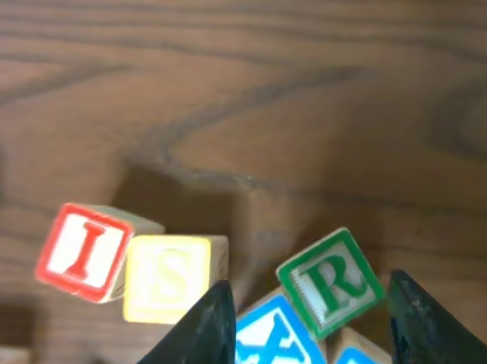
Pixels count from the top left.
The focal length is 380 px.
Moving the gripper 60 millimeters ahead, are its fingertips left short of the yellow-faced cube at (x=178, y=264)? No.
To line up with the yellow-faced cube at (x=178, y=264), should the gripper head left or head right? left
